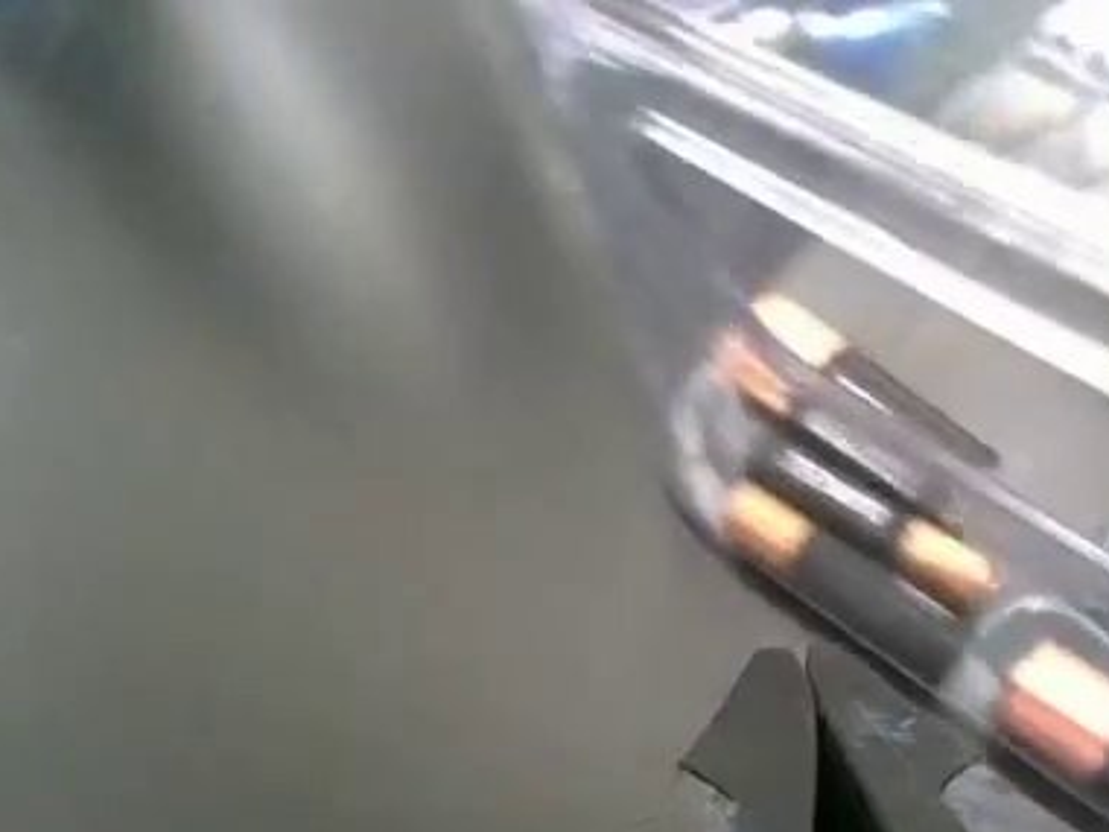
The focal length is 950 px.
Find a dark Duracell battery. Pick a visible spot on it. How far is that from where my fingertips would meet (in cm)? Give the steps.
Where the fingertips would meet: at (782, 690), depth ≈ 10.9 cm
Dark Duracell battery: at (809, 559), depth ≈ 15.9 cm
Forward = object depth − fingertip depth = 15.9 − 10.9 = 5.0 cm
Right of the fingertips ≈ 0.9 cm
Down from the fingertips ≈ -1.4 cm
Straight-line distance = √(forward² + right² + down²) = √(5.0² + 0.9² + (-1.4)²) = 5.3 cm
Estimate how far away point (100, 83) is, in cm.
25.7
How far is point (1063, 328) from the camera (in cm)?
18.1
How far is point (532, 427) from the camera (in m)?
0.186
